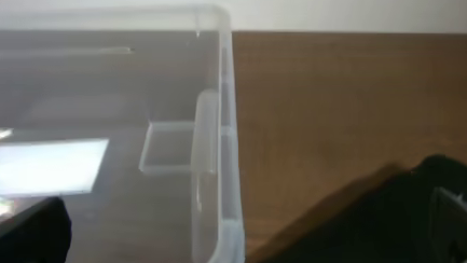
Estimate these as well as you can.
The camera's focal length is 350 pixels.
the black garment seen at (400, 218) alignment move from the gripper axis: 14.1 centimeters to the right / 15.4 centimeters down
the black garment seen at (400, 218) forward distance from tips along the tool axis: 15.4 centimeters
